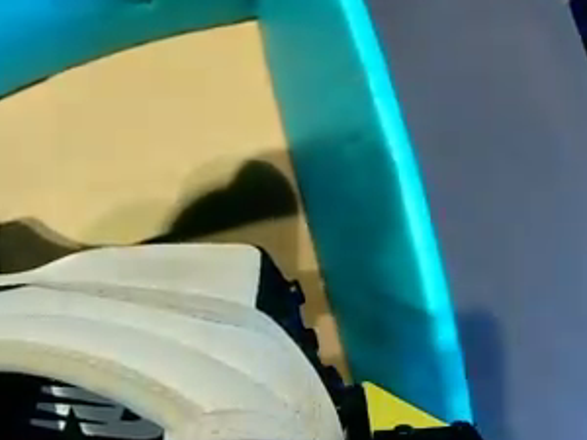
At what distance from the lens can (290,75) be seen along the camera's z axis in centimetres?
20.7

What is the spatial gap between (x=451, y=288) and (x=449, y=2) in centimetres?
23.1

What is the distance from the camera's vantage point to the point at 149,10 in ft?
0.671

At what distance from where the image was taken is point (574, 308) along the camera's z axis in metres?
0.296

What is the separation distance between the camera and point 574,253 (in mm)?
299

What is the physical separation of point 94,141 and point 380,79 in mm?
189

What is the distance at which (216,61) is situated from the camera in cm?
24.8

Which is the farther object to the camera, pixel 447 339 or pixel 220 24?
pixel 220 24

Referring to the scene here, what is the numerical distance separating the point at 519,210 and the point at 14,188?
36.7 centimetres

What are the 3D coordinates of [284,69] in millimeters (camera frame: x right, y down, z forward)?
(-6, -83, 216)

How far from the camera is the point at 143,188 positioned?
0.240 meters

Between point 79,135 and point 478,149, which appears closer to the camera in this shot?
point 79,135

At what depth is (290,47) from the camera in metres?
0.194

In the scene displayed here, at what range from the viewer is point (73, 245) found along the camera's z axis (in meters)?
0.231

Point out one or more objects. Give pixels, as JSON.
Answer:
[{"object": "white shoe", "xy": [71, 343]}]

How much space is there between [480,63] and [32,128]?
1.092ft

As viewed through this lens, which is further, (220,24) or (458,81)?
(458,81)

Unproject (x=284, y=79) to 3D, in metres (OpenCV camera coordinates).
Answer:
(-0.006, -0.079, 0.223)
